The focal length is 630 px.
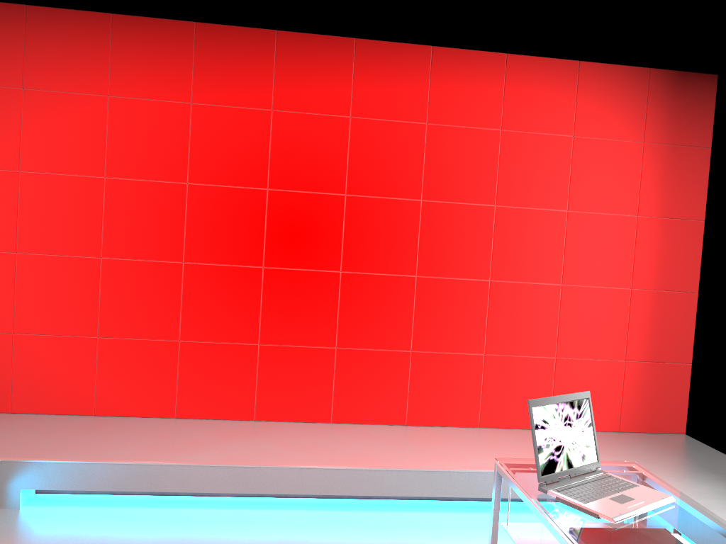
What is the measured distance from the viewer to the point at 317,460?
11.2ft

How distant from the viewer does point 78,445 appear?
11.2 ft

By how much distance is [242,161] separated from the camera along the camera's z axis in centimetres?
398

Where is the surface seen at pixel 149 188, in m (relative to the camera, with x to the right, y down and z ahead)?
(-1.33, -0.52, 3.92)

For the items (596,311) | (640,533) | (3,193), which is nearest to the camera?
(640,533)

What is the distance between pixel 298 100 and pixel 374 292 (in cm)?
132

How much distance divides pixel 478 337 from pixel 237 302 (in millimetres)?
1602

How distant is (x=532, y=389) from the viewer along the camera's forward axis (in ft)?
14.0

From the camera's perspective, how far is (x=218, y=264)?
400 centimetres

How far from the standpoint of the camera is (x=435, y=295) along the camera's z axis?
13.7ft

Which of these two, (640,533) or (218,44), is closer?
(640,533)

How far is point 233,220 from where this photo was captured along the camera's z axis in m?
3.99

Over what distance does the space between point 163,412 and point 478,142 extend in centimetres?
269

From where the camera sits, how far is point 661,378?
437cm

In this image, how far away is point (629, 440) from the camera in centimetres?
417

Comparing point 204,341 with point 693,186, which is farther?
point 693,186

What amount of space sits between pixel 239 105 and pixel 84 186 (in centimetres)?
108

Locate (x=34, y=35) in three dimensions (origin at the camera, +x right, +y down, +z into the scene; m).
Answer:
(-1.99, -1.43, 3.80)

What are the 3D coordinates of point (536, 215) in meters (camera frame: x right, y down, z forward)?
(1.16, -0.38, 4.21)

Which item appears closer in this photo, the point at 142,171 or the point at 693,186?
the point at 142,171

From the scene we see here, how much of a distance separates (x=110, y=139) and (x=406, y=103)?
1870mm

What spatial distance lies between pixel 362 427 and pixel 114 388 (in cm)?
159

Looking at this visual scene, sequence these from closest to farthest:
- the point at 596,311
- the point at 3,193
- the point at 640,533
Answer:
the point at 640,533
the point at 3,193
the point at 596,311
